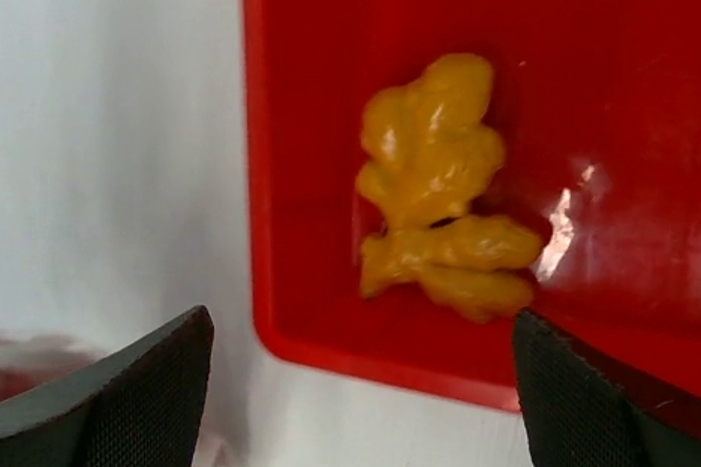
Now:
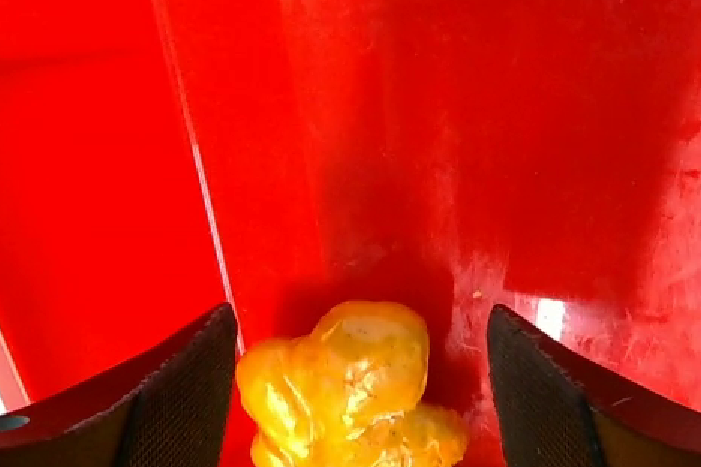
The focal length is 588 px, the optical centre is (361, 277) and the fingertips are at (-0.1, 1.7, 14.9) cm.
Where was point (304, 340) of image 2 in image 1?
[412, 88]
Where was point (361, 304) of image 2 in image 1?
[452, 55]
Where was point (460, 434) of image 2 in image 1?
[504, 147]
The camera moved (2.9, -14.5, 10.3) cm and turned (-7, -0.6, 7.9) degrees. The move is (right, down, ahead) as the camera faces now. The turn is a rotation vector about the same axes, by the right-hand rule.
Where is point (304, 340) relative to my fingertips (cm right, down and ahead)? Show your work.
Match in image 1: (412, 88)
Lens distortion: small
Corrected for the turn = (412, 88) rotated by (7, 0.6, -7.9) degrees = (388, -1)
Shift in y = -1 - 340 = -341 px
Pixels from centre = -1 - 277 = -278 px
Depth = (focal length * move down - pixels from centre * move ahead) / shift = (588 * (-14.5) - (-278) * 10.3) / (-341) = (-8526 - (-2863.4)) / (-341) = -5662.6 / (-341) = 16.6 cm
Right of the camera = (x - centre x) * depth / focal length = (304 - 361) * 16.6 / 588 = -1.6 cm
Down from the camera = (y - centre y) * depth / focal length = (340 - 277) * 16.6 / 588 = 1.8 cm
Offset = (right, down, depth) - fingertips = (-1.6, 1.8, 16.6) - (-0.1, 1.7, 14.9) = (-1.5, 0.1, 1.7) cm
Between the fingers? maybe
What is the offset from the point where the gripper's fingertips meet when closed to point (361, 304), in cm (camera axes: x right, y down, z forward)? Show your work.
Match in image 1: (452, 55)
Lens distortion: small
Corrected for the turn = (452, 55) rotated by (7, 0.6, -7.9) degrees = (425, -43)
Shift in y = -43 - 304 = -347 px
Pixels from centre = -43 - 277 = -320 px
Depth = (focal length * move down - pixels from centre * move ahead) / shift = (588 * (-14.5) - (-320) * 10.3) / (-347) = (-8526 - (-3296)) / (-347) = -5230 / (-347) = 15.1 cm
Right of the camera = (x - centre x) * depth / focal length = (361 - 361) * 15.1 / 588 = 0.0 cm
Down from the camera = (y - centre y) * depth / focal length = (304 - 277) * 15.1 / 588 = 0.7 cm
Offset = (right, down, depth) - fingertips = (0.0, 0.7, 15.1) - (-0.1, 1.7, 14.9) = (0.1, -1.0, 0.2) cm
Between the fingers? maybe
